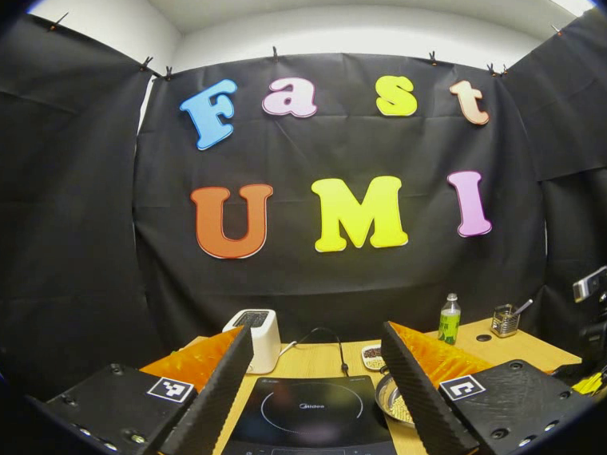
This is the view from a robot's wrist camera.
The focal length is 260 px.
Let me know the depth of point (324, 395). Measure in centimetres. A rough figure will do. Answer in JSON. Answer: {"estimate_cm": 42}
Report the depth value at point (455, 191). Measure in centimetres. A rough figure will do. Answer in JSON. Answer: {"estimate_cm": 85}
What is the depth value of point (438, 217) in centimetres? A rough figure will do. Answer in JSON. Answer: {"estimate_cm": 85}
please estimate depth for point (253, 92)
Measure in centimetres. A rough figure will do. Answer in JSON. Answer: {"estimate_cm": 93}
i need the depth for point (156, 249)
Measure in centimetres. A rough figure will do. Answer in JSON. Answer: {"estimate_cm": 86}
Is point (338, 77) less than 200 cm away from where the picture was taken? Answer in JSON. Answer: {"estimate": true}
